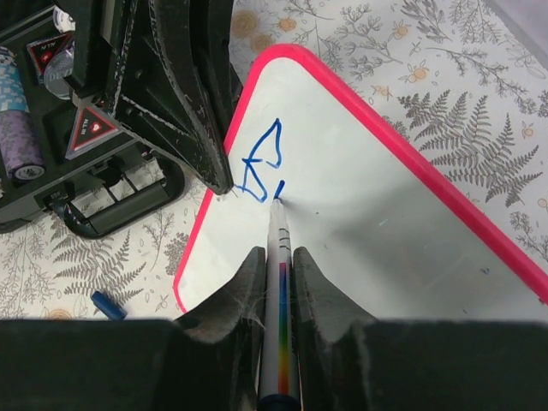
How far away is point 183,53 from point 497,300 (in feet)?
0.586

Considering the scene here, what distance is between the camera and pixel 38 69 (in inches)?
16.68

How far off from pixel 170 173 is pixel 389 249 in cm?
28.7

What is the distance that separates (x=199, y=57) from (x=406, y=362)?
0.199 metres

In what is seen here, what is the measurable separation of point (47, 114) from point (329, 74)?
377mm

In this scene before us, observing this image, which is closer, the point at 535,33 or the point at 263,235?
the point at 263,235

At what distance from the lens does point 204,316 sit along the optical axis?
0.264 feet

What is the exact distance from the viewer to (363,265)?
17.5 centimetres

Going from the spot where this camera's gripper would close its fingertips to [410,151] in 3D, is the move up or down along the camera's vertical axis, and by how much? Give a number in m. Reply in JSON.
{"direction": "up", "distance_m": 0.041}

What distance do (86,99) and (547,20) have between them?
1.450ft

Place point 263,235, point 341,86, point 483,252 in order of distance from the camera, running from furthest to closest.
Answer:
1. point 263,235
2. point 341,86
3. point 483,252

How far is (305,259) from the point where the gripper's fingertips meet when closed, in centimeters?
2.3

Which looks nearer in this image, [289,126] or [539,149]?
[289,126]

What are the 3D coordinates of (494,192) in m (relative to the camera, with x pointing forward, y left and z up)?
(0.356, -0.216, 0.013)

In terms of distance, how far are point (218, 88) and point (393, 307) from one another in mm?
149

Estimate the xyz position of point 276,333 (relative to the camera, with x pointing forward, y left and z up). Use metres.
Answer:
(0.096, -0.001, -0.034)

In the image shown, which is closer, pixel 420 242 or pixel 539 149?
pixel 420 242

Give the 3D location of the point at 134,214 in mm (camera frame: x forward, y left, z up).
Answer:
(402, 150, -10)

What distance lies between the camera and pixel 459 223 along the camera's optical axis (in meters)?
0.134

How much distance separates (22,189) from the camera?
389 mm

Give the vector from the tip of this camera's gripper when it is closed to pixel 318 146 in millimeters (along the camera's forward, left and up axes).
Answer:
(22, -18, 47)

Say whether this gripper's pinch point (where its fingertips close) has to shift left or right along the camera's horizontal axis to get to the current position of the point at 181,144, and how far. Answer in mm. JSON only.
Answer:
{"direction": "left", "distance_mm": 58}

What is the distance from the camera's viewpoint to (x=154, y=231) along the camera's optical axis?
40.9 centimetres

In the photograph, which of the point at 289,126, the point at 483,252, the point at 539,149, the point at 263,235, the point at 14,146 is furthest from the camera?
the point at 14,146

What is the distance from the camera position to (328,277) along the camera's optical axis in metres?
0.194

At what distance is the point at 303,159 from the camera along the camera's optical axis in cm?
18.0

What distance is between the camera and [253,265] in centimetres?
12.0
